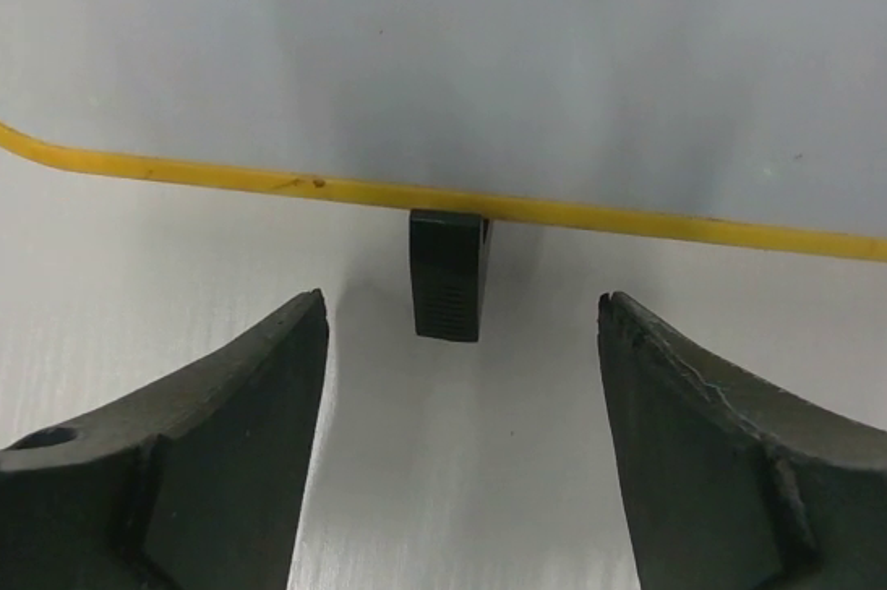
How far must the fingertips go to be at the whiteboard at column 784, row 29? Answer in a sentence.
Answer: The fingertips are 8.1 cm from the whiteboard.
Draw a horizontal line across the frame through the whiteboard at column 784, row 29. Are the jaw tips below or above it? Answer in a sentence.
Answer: The jaw tips appear below the whiteboard at column 784, row 29 in the frame.
